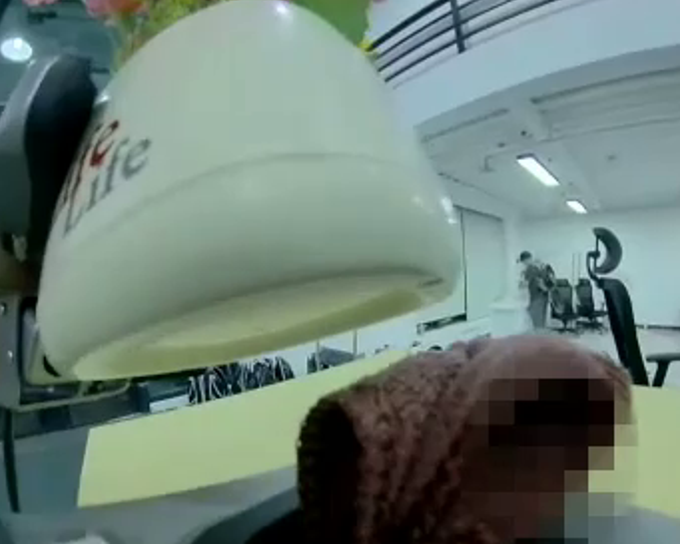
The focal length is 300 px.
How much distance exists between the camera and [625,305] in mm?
679

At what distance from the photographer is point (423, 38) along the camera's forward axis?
8.378ft

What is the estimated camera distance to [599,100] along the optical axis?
197.2 centimetres

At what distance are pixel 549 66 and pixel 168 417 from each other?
2.682 metres

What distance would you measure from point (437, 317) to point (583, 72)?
4036 millimetres

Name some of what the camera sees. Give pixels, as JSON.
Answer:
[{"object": "brown cloth", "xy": [421, 473]}]

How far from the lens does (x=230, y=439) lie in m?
0.546

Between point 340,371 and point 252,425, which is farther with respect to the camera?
point 340,371

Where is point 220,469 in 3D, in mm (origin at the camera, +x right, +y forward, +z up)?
(-215, 442, -326)

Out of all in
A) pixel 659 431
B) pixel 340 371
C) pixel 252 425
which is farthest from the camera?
pixel 340 371

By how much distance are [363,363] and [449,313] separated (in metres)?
4.451

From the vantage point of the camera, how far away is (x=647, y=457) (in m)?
0.267

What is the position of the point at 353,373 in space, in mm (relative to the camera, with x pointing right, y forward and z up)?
(40, 931, -326)

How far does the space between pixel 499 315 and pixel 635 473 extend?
4727 mm

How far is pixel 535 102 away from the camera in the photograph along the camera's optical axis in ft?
7.453

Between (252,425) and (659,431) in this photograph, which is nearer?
(659,431)

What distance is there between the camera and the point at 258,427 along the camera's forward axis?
0.600m

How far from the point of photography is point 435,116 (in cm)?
239.5
